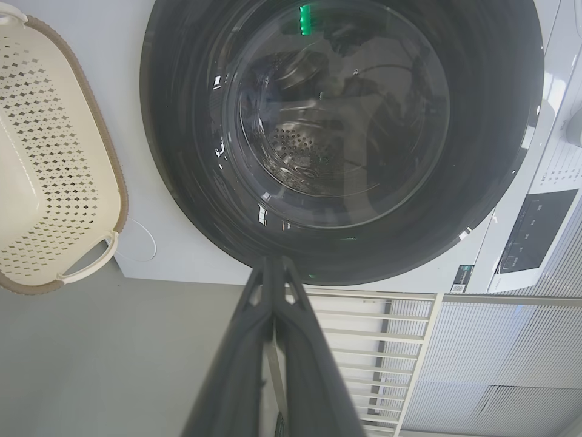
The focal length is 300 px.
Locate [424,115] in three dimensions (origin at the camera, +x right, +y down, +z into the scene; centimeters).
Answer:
(16.2, -12.5, 36.3)

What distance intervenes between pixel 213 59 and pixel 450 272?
0.47m

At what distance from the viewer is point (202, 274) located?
1.848 ft

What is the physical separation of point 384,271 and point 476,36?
0.978ft

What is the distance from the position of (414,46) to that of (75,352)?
0.68 m

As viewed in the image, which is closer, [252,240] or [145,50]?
[145,50]

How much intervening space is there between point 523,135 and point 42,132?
1.960 ft

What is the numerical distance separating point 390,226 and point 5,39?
0.51 meters

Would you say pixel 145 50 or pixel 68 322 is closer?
pixel 145 50

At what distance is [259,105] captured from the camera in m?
0.40

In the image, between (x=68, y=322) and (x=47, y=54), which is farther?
(x=68, y=322)

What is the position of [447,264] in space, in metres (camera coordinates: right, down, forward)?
(0.250, 0.073, 0.482)

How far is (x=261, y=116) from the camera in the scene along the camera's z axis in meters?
0.41

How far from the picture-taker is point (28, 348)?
409 mm

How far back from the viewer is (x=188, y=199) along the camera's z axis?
1.345 ft

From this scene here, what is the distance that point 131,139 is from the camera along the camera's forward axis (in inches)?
16.28

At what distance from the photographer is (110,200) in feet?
1.41

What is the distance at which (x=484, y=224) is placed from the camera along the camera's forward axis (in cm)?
43.3

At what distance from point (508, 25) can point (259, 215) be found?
349 millimetres

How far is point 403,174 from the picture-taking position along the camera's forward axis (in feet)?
1.32

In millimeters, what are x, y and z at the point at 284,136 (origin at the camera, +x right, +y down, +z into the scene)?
(-10, -117, 423)
